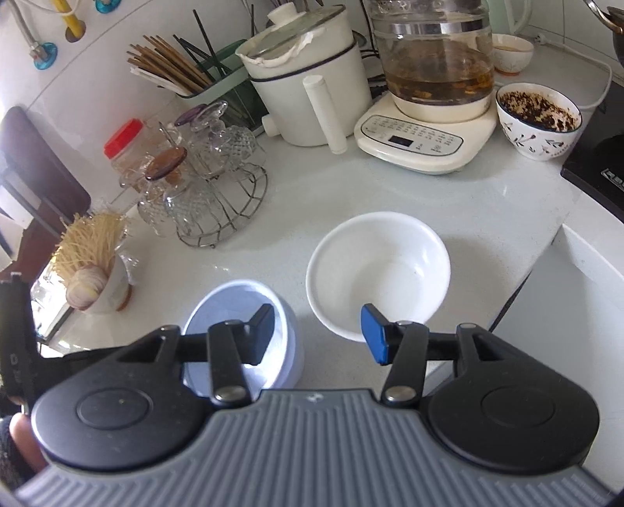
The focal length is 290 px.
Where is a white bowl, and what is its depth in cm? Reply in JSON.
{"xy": [386, 259], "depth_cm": 28.4}
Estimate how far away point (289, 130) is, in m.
0.430
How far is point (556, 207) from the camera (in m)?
0.244
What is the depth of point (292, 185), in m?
0.404
